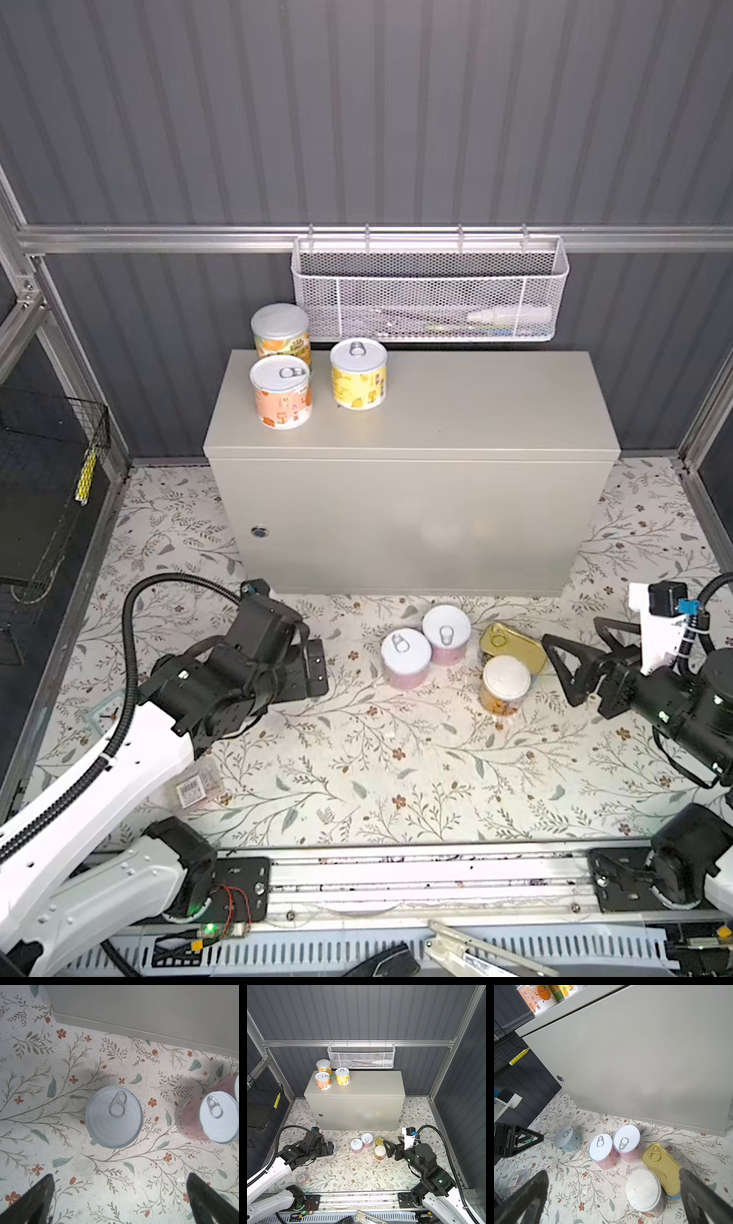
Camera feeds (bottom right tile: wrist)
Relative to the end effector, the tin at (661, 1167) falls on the right.
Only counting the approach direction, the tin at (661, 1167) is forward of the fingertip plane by 13cm.
